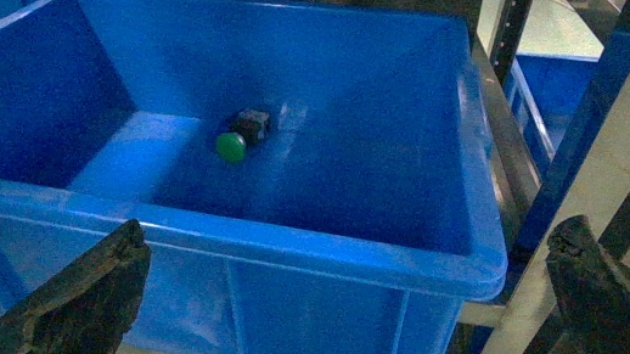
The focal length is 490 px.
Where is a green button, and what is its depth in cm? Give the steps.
Pixel: (232, 144)
Edge pixels: (231, 131), (231, 163)
Apparent size = 163 - 131 = 32 px
Real size ≈ 3.6 cm
Depth = focal length * real size / apparent size = 490 * 3.6 / 32 = 55.1 cm
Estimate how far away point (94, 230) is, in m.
0.269
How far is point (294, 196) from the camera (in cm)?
51.9
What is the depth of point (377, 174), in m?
0.545
